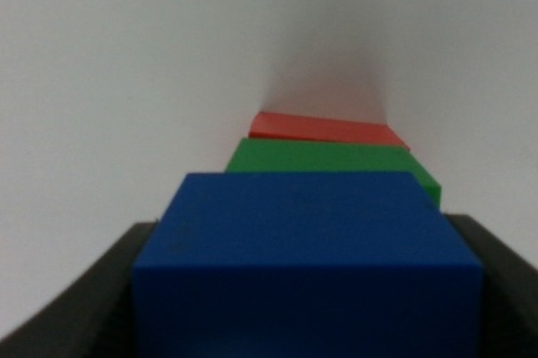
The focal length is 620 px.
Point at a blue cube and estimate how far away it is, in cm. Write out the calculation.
Position in the image: (304, 269)
Edge pixels: (133, 269), (480, 269)
Span in the image = 480 - 133 = 347 px
Physical span ≈ 5.5 cm
Distance from the camera = focal length × physical span / span in the image = 620 × 5.5 / 347 = 9.8 cm
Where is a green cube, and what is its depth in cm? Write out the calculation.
Position in the image: (265, 154)
Edge pixels: (237, 146), (432, 178)
Span in the image = √((432 - 237)² + (178 - 146)²) = 198 px
Physical span ≈ 6.3 cm
Distance from the camera = focal length × physical span / span in the image = 620 × 6.3 / 198 = 19.7 cm
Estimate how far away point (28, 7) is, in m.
0.225
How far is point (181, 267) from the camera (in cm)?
9.8
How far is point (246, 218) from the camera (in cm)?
11.8
